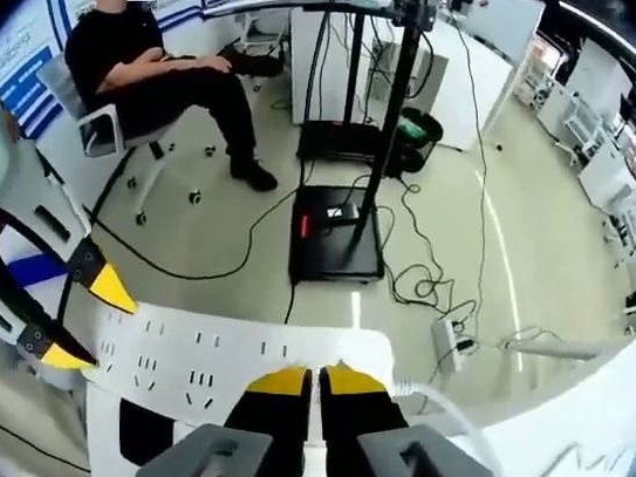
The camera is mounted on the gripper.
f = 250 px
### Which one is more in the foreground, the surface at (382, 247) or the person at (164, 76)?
the person at (164, 76)

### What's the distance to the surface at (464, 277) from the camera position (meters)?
0.983 m

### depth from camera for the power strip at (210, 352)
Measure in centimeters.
12.6 cm

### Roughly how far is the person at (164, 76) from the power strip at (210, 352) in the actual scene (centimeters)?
87.8 cm

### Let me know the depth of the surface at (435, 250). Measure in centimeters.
104.5 cm

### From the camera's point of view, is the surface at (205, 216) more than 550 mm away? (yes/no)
yes

